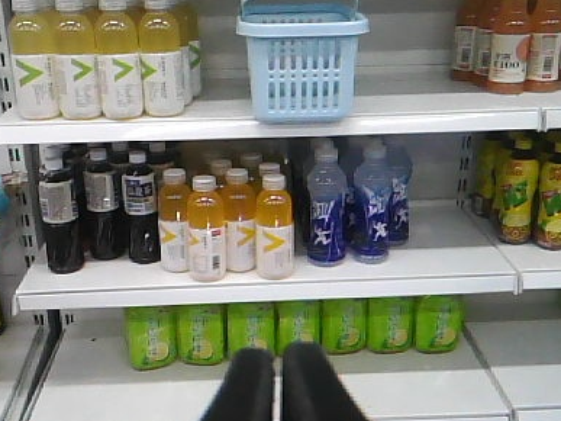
Along the camera's viewing axis, the spot at pixel [361, 349] is 1.52 m out.
The camera sees the spot at pixel [115, 174] at a depth of 1.30 m.
Between the spot at pixel [361, 349] and the spot at pixel [115, 174], the distance is 0.63 m.
A string stretched from the spot at pixel [115, 64] to the spot at pixel [444, 331] would measure 0.85 m.
A straight line from the spot at pixel [132, 19] to the spot at pixel [192, 311] would be 0.58 m long.
Between the spot at pixel [192, 311] and the spot at pixel [115, 64], the one that comes first in depth is the spot at pixel [115, 64].
The range from the camera to the spot at pixel [132, 19] is 1.14 m.
